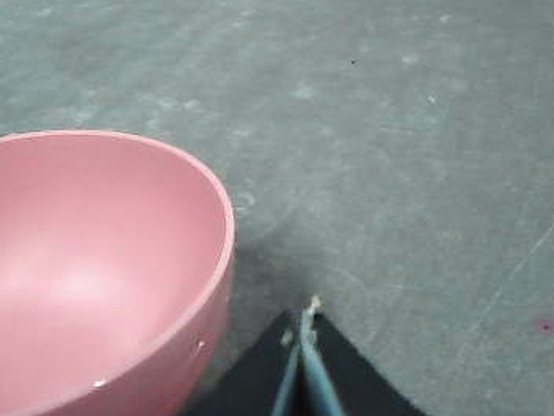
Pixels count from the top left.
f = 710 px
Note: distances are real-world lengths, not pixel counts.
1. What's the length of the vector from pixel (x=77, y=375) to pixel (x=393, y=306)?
My estimate is 12.9 centimetres.
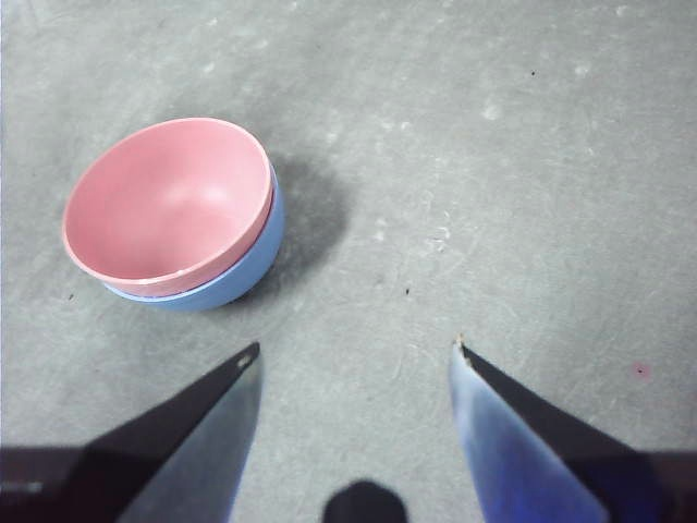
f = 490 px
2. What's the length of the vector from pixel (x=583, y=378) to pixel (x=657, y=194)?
My estimate is 15.2 centimetres.
